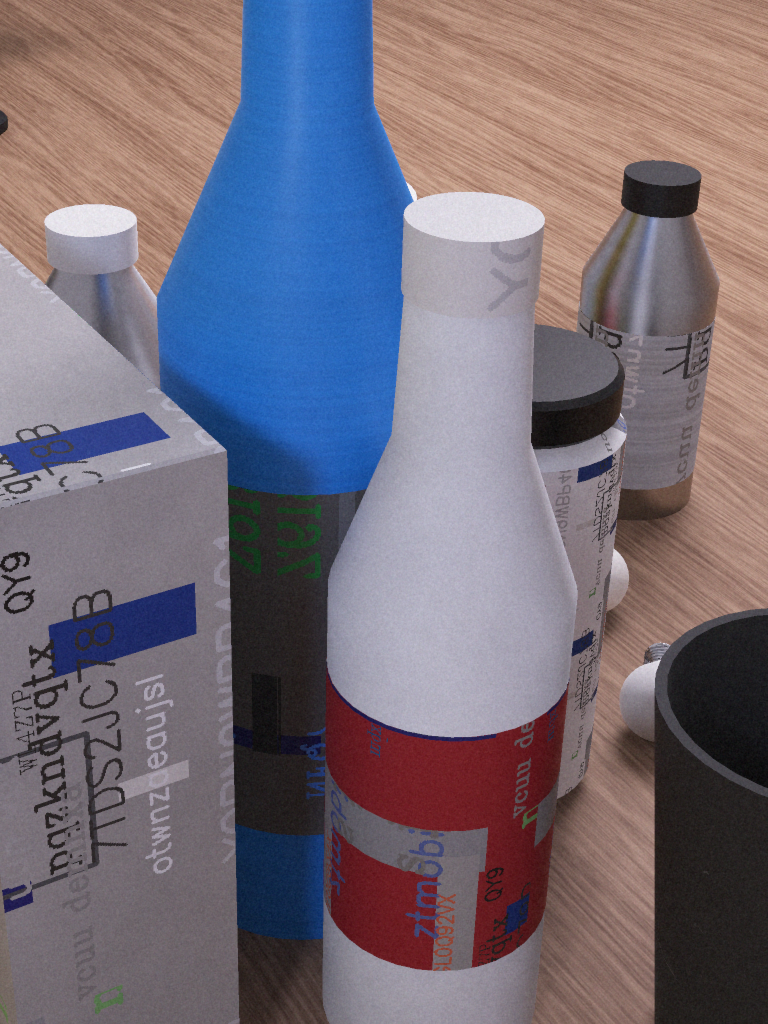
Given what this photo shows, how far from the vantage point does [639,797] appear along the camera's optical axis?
550mm

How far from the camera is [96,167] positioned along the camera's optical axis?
106.5 centimetres

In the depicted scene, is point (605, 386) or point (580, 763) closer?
point (605, 386)

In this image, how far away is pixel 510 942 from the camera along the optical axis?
43.1 cm

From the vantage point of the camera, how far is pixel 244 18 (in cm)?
38.8

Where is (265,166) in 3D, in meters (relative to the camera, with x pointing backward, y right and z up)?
(-0.392, -0.028, 0.081)

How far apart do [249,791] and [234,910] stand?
0.193ft

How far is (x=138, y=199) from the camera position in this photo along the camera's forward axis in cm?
101.8

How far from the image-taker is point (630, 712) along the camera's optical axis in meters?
0.565

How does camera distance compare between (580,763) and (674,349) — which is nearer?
(580,763)

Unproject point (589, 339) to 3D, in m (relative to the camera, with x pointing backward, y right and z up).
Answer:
(-0.502, 0.061, 0.052)

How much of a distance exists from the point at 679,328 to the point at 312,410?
0.967ft

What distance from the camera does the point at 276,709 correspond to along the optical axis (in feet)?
1.471

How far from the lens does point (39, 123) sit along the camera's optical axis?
113.9 centimetres

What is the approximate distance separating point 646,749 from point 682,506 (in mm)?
168

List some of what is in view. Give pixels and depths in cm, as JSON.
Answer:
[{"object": "bottle", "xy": [655, 330], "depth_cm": 66.0}]

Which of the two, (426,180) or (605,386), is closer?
(605,386)

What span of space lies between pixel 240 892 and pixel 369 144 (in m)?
0.220
